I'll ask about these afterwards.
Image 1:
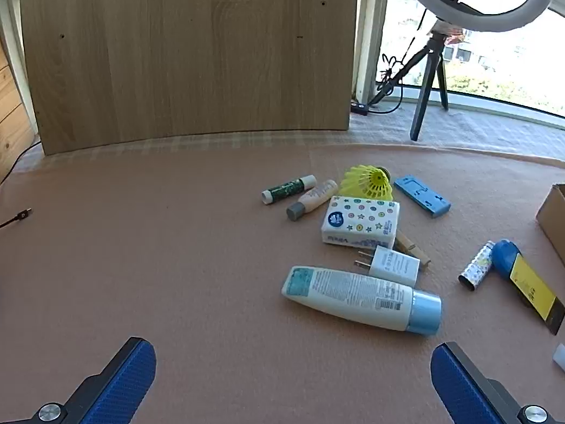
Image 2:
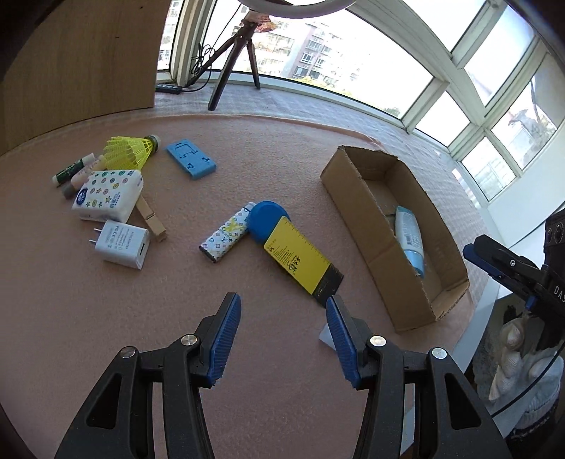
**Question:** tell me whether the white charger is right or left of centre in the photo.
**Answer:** Left

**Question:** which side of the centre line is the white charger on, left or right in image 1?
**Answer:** Right

